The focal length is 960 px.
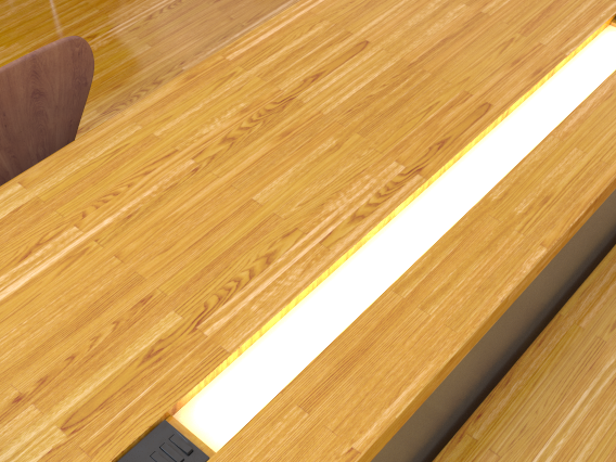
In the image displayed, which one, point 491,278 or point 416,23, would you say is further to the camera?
point 416,23

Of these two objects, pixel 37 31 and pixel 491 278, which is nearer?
pixel 491 278

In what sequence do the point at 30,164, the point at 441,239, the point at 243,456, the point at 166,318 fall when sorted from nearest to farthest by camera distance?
the point at 243,456
the point at 166,318
the point at 441,239
the point at 30,164

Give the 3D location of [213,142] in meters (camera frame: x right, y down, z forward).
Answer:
(-0.17, -0.16, 1.70)

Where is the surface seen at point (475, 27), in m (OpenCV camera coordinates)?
(0.35, -0.42, 1.99)

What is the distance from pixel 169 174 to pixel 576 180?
2.31 feet

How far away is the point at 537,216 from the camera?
162 centimetres

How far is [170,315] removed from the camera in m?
1.44

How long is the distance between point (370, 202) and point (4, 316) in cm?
61

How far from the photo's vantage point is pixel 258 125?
174 cm

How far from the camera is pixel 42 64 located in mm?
1729

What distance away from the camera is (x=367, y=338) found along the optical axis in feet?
4.68

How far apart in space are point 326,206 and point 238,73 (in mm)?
391

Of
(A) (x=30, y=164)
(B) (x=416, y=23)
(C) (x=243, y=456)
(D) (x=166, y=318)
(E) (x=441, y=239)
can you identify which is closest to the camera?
(C) (x=243, y=456)

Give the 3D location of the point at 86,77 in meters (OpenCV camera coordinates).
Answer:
(-0.42, -0.29, 1.81)

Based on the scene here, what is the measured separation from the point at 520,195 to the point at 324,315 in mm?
421

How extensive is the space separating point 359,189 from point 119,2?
1.70 meters

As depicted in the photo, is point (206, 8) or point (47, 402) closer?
point (47, 402)

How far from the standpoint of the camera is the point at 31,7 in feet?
9.84

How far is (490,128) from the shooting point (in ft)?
5.86

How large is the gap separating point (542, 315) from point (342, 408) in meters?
0.65

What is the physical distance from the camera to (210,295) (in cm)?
147

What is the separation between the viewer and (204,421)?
134 cm
